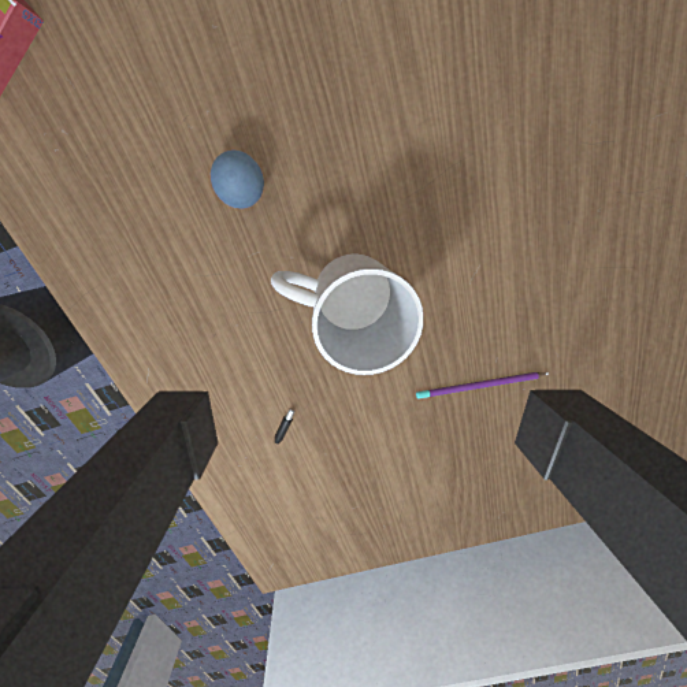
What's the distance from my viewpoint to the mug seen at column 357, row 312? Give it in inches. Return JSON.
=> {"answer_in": 11.5}
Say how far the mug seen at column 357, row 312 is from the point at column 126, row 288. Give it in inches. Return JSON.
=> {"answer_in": 8.8}
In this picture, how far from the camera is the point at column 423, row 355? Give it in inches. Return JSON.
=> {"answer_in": 12.7}
